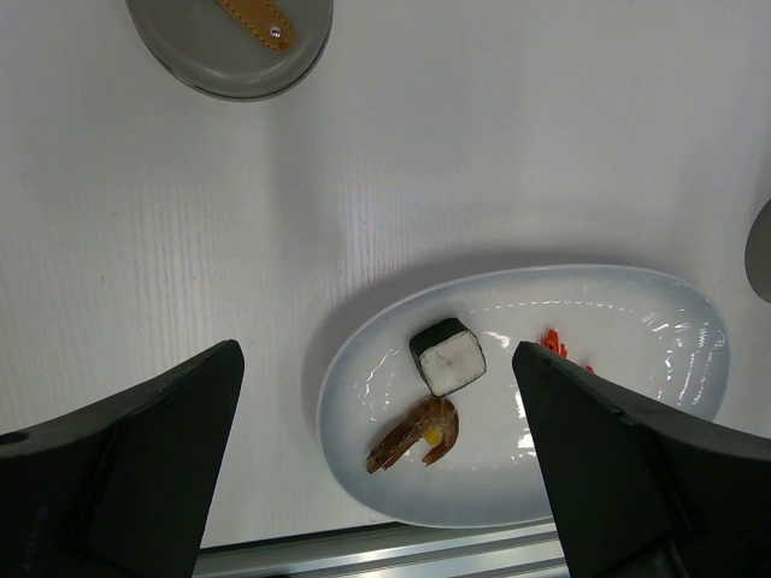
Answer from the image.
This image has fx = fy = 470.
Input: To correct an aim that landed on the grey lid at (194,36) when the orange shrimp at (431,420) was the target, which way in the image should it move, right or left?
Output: right
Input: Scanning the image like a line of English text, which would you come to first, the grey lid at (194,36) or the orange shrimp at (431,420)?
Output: the grey lid
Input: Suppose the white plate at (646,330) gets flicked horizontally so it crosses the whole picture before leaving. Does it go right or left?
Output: left
